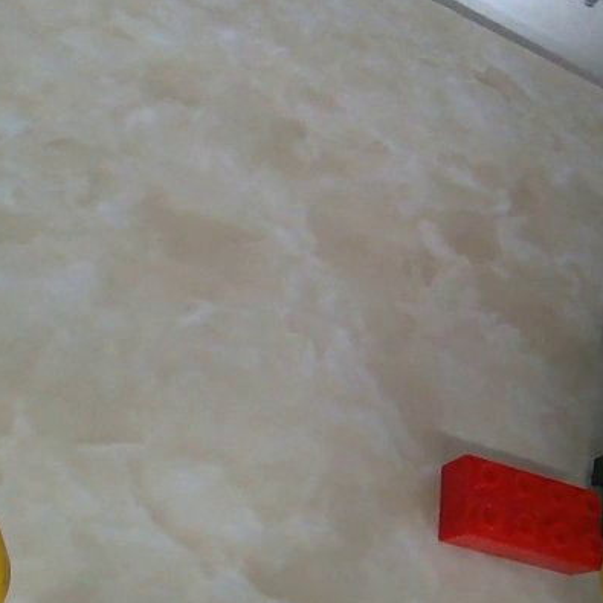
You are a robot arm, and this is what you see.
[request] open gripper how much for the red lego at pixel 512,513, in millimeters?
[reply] Edge to edge, the red lego at pixel 512,513 spans 34 mm.
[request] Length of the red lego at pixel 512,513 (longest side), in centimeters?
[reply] The longest visible dimension of the red lego at pixel 512,513 is 6.5 cm.
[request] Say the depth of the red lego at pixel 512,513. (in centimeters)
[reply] From where the picture was taken, the red lego at pixel 512,513 is about 23.1 cm away.
